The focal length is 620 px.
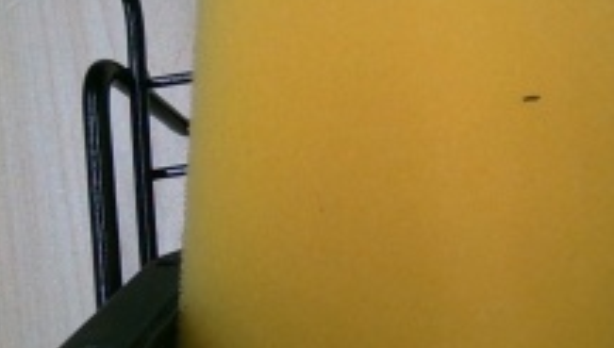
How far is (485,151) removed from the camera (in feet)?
0.23

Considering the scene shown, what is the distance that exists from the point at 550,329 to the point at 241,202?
0.127 ft

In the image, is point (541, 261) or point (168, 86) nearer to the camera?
point (541, 261)

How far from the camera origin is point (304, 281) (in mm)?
71

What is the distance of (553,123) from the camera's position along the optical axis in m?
0.07

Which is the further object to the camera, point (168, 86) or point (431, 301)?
point (168, 86)

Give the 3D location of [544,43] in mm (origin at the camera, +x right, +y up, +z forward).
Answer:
(28, 15, 71)

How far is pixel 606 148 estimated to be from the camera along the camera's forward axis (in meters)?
0.07

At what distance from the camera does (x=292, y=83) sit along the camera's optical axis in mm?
73

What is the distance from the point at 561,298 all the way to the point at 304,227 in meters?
0.03

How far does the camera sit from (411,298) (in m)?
0.07

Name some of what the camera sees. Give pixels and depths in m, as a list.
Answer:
- sponge (462,236): 0.070 m

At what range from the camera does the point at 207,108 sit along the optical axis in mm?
76

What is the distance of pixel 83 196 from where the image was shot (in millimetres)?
156

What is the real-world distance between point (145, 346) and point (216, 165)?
0.072ft

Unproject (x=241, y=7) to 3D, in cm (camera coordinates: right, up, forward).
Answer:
(-0.7, 1.9, 7.6)

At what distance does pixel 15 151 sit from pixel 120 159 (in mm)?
26

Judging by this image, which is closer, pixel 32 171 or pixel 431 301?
pixel 431 301
